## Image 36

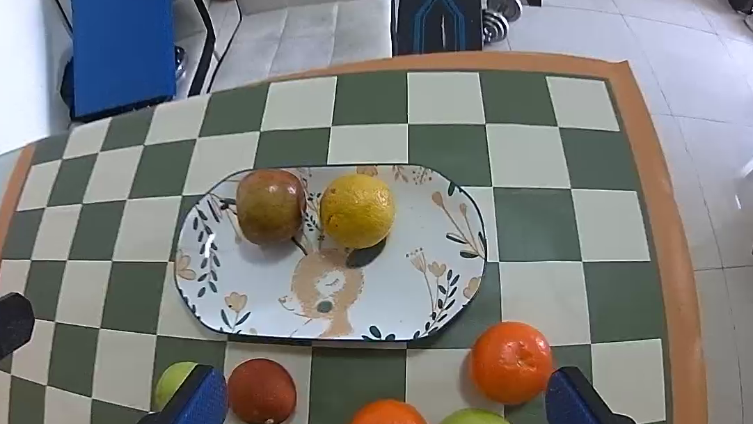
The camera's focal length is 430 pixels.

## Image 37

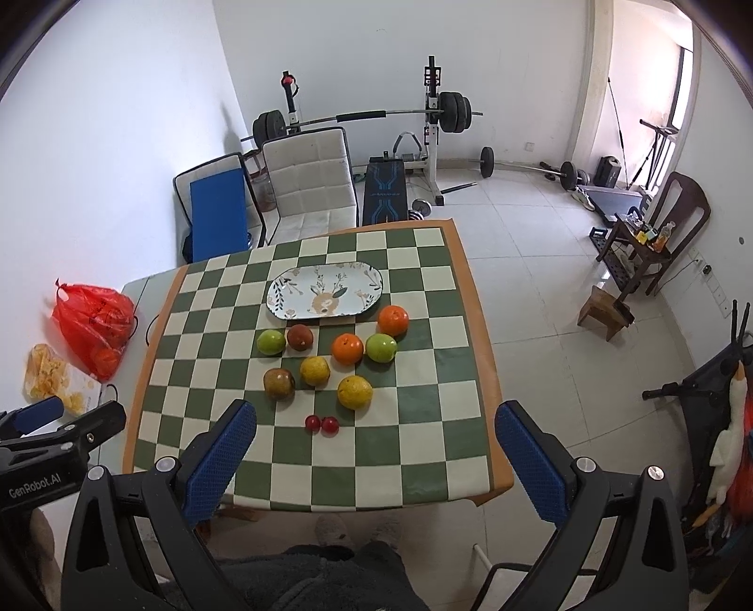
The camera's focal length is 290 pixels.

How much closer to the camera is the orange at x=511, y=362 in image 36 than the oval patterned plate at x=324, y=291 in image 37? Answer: 0.387 m.
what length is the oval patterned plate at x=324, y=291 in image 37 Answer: 0.291 m.
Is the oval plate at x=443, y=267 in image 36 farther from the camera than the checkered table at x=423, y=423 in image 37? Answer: Nope.
